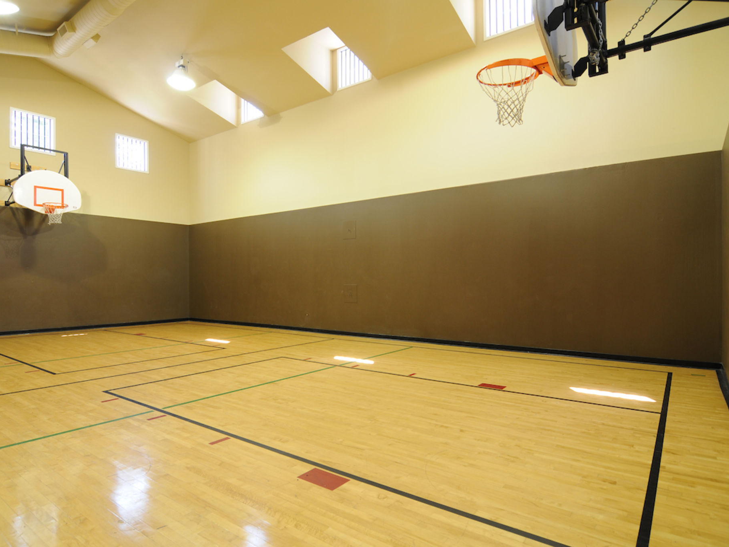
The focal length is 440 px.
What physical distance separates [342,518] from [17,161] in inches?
345

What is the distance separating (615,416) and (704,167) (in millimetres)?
3186

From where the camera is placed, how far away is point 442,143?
6.35 m

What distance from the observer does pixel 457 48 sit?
20.1 ft

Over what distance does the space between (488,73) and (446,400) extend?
14.7ft

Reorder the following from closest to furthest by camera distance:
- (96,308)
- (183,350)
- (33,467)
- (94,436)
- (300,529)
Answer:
(300,529), (33,467), (94,436), (183,350), (96,308)

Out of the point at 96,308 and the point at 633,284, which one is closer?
the point at 633,284

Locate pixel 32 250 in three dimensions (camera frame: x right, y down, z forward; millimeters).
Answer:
(-5992, -418, 7636)

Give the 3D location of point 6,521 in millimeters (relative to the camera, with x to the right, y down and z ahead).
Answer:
(-1382, 957, 1627)

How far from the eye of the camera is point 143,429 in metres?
2.69

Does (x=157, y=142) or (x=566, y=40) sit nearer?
(x=566, y=40)

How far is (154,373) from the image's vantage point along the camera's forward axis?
4.36 meters

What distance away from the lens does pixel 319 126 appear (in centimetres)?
776

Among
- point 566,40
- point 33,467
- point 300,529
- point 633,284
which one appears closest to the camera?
point 300,529

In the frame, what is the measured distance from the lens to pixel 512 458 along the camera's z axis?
2.29m

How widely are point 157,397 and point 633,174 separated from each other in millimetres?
5318

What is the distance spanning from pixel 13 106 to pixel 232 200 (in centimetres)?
401

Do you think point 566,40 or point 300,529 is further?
point 566,40

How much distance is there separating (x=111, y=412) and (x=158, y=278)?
717 cm

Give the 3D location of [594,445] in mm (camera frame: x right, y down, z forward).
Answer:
(1279, 957, 2491)

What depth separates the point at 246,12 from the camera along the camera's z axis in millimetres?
6055

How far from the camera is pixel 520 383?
12.9 feet

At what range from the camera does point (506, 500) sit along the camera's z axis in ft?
6.06
